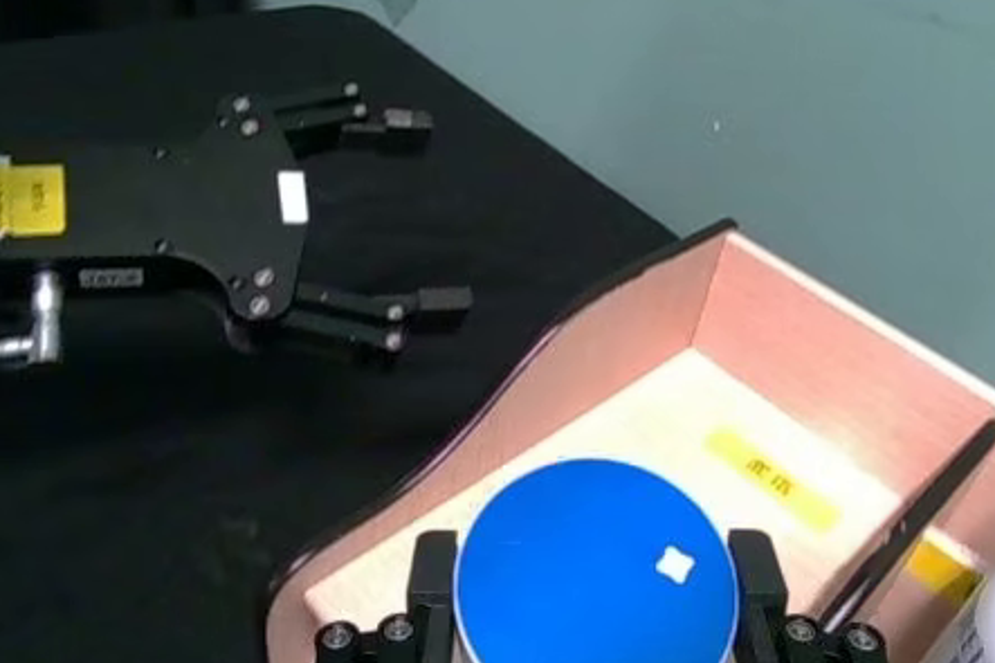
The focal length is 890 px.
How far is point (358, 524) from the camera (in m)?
0.242
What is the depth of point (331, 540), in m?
0.237
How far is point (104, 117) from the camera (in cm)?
58.0
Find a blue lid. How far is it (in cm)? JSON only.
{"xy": [594, 587], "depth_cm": 15.4}
